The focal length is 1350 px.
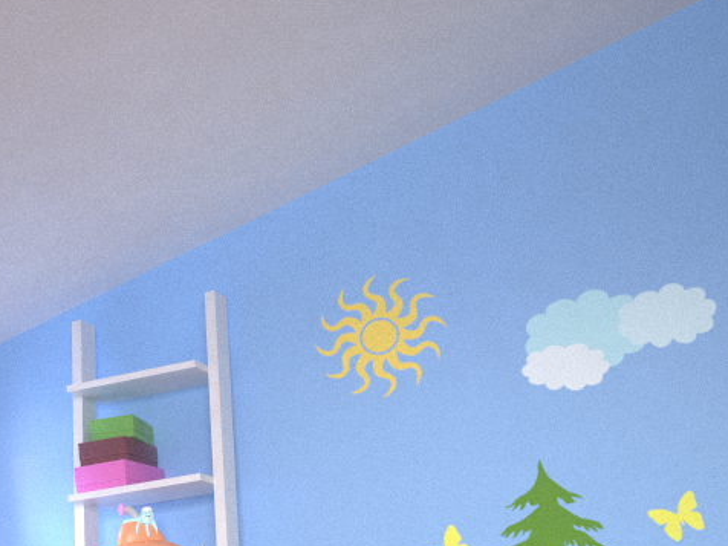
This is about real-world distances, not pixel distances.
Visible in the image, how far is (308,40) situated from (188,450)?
1092 millimetres

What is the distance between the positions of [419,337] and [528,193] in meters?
0.41

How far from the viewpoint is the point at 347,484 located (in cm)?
314

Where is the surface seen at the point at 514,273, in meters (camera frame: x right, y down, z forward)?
(0.34, 0.00, 3.16)

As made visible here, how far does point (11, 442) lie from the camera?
3414mm

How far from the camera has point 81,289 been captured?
11.1 ft

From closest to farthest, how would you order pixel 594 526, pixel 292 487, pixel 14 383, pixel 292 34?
pixel 292 34, pixel 594 526, pixel 292 487, pixel 14 383

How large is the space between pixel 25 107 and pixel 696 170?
1.47 metres

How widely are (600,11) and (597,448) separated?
935 millimetres

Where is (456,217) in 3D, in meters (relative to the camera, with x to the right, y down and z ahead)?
(0.21, -0.12, 3.22)

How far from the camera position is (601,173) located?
3.16 metres

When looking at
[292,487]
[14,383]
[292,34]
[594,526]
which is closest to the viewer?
[292,34]

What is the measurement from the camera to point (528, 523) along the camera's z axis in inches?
118

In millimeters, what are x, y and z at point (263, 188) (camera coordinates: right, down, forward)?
(-237, -197, 3233)

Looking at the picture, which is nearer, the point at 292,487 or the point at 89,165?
the point at 89,165

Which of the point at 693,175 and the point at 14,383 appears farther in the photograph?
the point at 14,383

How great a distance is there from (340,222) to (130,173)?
1.95ft

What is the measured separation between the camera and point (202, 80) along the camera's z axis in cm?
268

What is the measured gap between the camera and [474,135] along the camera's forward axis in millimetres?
3262

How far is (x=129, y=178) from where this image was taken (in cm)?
293

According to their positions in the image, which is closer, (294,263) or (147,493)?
(147,493)

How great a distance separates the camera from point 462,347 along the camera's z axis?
3.15m

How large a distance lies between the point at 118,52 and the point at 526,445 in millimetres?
1259
